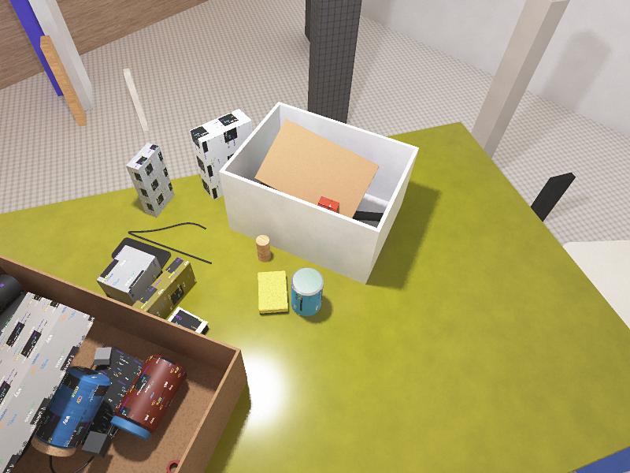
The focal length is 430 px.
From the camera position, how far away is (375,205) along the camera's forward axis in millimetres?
1267

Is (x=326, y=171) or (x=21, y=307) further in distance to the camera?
(x=326, y=171)

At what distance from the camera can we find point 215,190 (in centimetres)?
123.0

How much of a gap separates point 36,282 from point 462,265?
1026mm

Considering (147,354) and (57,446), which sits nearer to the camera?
(57,446)

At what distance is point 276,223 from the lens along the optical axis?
1079 mm

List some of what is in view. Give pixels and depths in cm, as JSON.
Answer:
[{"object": "block", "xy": [102, 355], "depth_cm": 92.3}, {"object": "box", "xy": [168, 289], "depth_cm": 98.1}, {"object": "cube", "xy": [97, 444], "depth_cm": 79.0}]

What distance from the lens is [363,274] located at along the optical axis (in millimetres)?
1080

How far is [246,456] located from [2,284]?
618 mm

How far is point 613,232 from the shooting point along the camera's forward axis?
2.339 metres

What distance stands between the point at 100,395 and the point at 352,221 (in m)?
0.593

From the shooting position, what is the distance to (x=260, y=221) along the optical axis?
1104 millimetres

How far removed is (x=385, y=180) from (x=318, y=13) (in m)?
1.258

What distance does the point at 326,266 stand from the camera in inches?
44.24

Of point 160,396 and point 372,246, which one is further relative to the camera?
point 372,246

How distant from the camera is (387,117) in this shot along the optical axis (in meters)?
2.847

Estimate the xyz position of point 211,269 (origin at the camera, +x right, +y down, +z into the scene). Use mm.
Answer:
(-266, 84, 1117)

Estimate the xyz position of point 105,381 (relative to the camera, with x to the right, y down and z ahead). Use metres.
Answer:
(-0.388, 0.268, 0.804)
